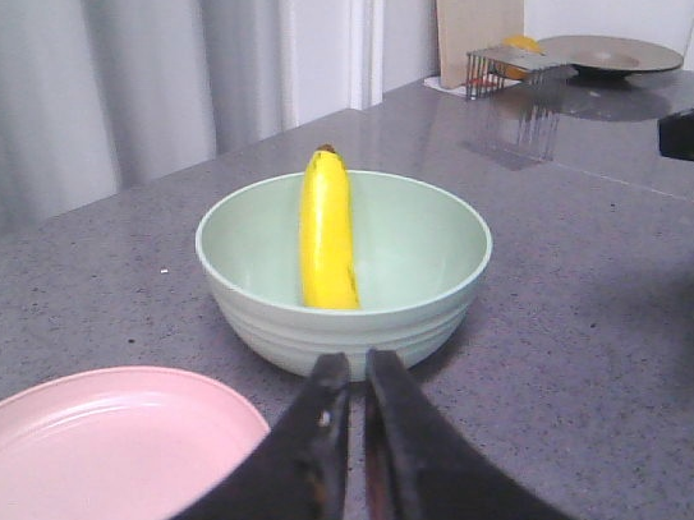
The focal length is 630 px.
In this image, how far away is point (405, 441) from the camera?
3.17 inches

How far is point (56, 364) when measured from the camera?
0.44 meters

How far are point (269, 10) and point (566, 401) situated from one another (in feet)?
1.88

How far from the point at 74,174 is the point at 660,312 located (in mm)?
577

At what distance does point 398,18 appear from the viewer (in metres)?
0.91

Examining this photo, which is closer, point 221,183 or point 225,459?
point 225,459

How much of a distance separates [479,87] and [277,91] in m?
0.36

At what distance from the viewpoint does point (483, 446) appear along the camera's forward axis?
15.48 inches

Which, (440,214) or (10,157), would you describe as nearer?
(440,214)

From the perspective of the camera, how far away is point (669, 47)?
1079mm

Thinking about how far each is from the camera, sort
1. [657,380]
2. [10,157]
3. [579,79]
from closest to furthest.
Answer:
[657,380] → [10,157] → [579,79]

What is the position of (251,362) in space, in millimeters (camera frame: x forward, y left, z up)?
(449, 68, -72)

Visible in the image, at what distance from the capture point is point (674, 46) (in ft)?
3.53

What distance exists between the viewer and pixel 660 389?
442 mm

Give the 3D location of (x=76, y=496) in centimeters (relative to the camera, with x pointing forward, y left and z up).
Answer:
(35.0, 14.7, -12.8)

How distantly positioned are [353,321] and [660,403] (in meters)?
0.23

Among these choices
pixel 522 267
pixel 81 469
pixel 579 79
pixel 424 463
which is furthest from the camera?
pixel 579 79

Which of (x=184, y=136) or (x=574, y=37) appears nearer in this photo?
(x=184, y=136)

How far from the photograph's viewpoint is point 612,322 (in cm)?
50.5

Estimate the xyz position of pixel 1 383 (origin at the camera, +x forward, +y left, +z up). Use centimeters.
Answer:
(42.6, 22.8, -8.2)

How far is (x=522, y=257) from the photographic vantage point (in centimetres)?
58.8

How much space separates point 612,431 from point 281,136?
0.57 meters

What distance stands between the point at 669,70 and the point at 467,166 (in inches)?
19.69
